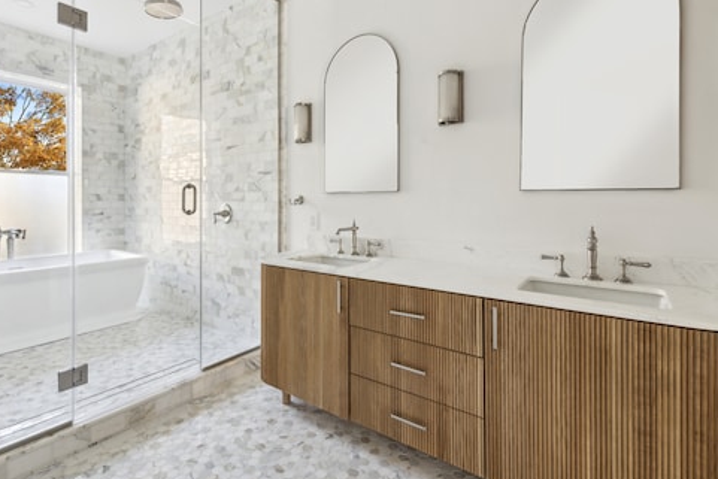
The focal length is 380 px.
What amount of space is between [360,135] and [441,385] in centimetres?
153

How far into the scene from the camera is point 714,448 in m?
1.23

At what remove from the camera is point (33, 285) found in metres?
2.30

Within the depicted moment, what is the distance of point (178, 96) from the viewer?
303 centimetres

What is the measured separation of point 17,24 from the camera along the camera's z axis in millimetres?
1982

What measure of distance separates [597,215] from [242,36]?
2.65m

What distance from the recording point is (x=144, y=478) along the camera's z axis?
1618mm

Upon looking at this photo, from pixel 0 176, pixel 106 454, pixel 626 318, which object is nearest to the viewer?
pixel 626 318

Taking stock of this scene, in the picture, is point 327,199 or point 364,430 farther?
point 327,199

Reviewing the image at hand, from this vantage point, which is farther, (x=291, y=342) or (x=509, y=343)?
(x=291, y=342)

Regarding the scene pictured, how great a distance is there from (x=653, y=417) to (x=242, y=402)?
6.30 feet

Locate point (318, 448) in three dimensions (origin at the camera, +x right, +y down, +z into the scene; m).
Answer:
(-0.21, 1.00, 1.92)

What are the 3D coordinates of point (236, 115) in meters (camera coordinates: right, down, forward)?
(-0.99, -1.00, 2.90)

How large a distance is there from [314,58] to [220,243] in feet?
5.20

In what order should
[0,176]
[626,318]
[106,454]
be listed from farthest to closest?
1. [0,176]
2. [106,454]
3. [626,318]

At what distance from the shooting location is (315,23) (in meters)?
2.59

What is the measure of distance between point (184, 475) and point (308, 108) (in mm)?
2233

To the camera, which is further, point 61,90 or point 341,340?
point 61,90

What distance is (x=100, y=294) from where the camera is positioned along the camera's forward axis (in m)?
2.88

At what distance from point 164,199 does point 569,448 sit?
10.2 ft

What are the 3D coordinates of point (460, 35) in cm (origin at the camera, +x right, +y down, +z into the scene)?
(53, -111, 206)

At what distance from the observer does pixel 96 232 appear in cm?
284

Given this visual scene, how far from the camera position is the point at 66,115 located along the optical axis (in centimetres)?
241
